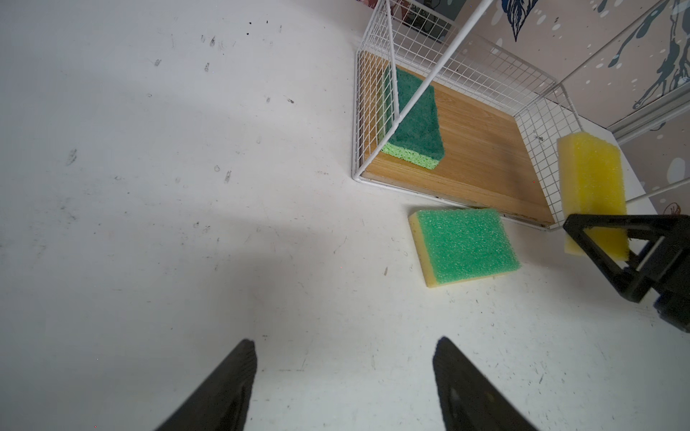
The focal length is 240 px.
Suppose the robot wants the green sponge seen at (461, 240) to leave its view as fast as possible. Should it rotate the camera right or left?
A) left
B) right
A)

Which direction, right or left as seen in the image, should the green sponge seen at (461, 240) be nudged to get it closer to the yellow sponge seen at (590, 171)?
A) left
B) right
B)

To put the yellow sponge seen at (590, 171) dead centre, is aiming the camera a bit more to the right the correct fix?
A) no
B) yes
B)

